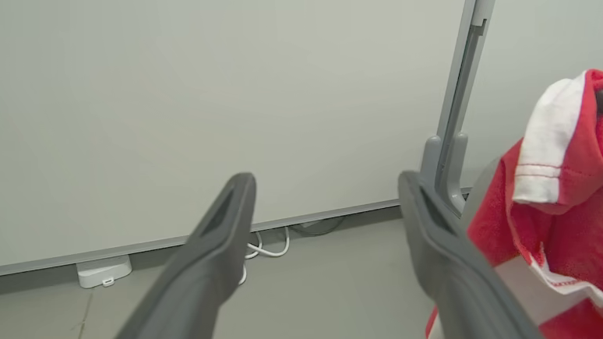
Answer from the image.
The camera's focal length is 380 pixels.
Tell me the distance between the camera and pixel (580, 291).
A. 3.5 in
B. 6.2 in
C. 10.8 in
D. 2.0 in
-> B.
What distance separates pixel (115, 139) from the camera?
A. 66.3 in
B. 25.7 in
C. 41.3 in
D. 106.6 in
-> B.
Tell me the distance from the viewpoint to pixel (393, 47).
A. 28.0 in
B. 54.7 in
-> A.
In this photo, does pixel (58, 294) lie less than 70 in from the point the shot was taken from?
A. No
B. Yes
-> B.
What depth does the camera see pixel (22, 68) at?
A. 11.6 in
B. 3.1 in
C. 6.0 in
D. 22.3 in
-> D.
Distance between pixel (580, 291) and pixel (341, 206) please
A. 47.6 in
B. 81.0 in
C. 28.0 in
-> C.
